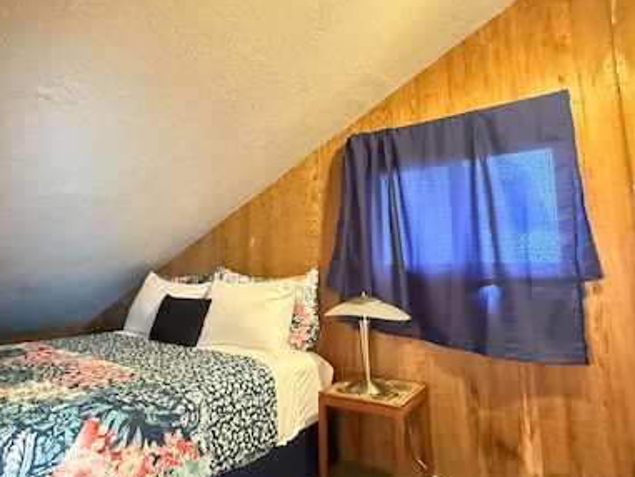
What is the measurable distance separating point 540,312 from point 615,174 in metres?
0.65

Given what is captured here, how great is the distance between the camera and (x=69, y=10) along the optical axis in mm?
1233

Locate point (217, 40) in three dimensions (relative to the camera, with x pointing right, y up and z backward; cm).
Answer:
(-38, 74, -157)

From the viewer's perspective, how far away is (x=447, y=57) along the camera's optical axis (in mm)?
2301

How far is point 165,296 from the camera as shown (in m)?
2.75

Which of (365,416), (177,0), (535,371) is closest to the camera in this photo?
(177,0)

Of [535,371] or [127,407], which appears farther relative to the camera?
[535,371]

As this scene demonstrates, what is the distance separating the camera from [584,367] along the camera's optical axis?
198 cm

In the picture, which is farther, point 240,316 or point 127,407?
point 240,316

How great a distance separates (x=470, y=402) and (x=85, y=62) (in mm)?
2174

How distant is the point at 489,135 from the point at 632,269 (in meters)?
0.78

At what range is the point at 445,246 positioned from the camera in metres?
2.20

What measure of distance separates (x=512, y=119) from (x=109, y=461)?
2.04 m

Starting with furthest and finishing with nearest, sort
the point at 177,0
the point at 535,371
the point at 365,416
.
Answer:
the point at 365,416
the point at 535,371
the point at 177,0

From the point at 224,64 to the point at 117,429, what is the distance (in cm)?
135

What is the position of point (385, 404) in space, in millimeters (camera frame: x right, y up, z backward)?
(277, -698, -1983)

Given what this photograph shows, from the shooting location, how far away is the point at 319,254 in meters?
2.64

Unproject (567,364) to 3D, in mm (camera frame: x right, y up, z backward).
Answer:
(1005, -503, -1956)

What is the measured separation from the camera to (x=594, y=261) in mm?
1924

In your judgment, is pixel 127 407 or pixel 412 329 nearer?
pixel 127 407

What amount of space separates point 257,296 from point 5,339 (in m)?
2.00

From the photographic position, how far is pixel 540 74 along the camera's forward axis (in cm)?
208

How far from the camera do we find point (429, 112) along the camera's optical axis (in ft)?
7.68
